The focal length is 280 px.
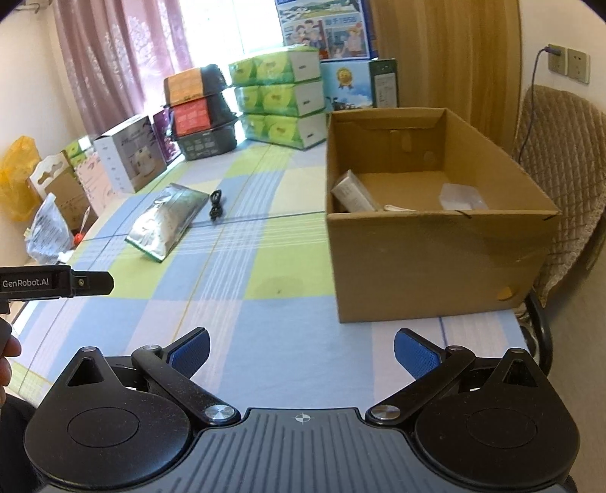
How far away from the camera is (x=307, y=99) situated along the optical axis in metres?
0.58

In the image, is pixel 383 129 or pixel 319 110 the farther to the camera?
pixel 319 110

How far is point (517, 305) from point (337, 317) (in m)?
0.21

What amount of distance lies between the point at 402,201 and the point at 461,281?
23.4cm

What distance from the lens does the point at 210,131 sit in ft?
2.20

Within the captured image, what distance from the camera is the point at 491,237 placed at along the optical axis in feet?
0.63

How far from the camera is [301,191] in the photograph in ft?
1.67

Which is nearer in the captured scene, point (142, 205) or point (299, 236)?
point (299, 236)

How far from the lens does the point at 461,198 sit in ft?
1.12

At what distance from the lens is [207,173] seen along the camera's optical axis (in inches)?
25.75

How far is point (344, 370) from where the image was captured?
249mm

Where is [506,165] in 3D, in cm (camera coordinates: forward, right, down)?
(25.1, 23.6, -11.1)

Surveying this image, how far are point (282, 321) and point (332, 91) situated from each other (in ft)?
1.92

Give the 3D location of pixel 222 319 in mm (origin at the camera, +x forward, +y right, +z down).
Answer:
(319, -92, 67)

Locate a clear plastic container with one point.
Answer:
[459, 197]

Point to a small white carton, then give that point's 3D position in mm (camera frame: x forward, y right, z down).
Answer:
(352, 193), at (298, 55, -74)

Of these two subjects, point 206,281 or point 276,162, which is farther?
point 276,162

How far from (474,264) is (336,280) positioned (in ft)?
0.41

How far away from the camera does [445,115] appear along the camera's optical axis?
40.6 cm
